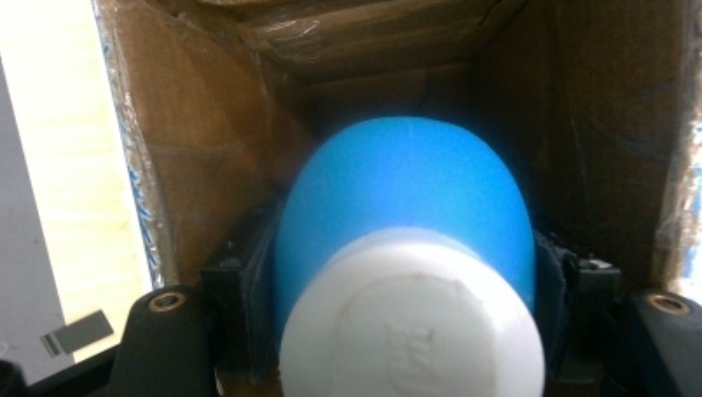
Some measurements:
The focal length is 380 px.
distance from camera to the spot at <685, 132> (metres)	0.063
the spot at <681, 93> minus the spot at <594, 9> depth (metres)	-0.022
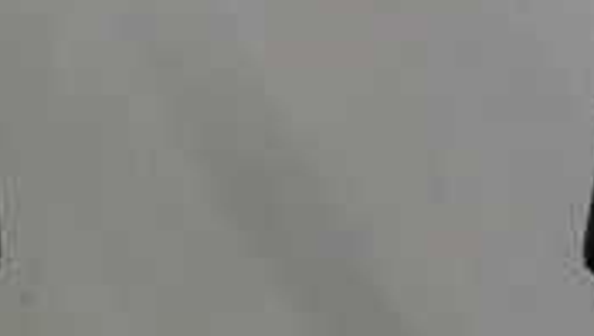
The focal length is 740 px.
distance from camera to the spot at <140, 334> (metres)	0.236
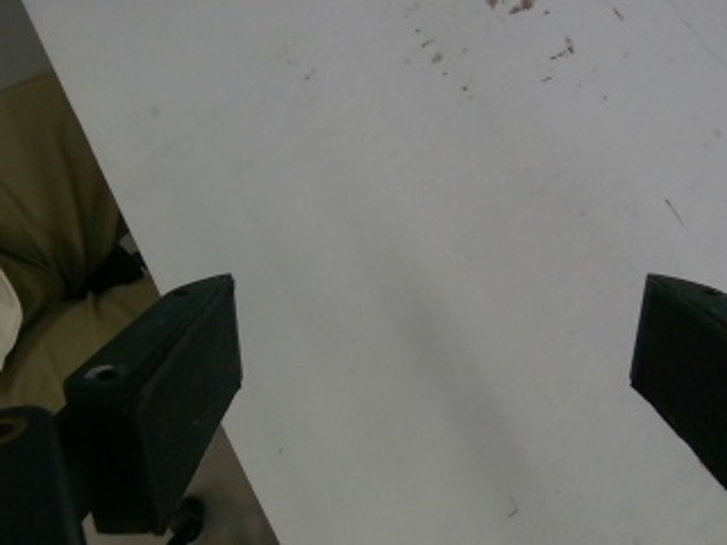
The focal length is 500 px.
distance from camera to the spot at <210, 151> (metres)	0.267
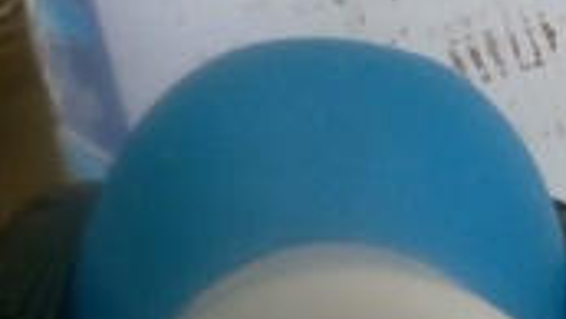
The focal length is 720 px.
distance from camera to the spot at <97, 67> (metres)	0.364
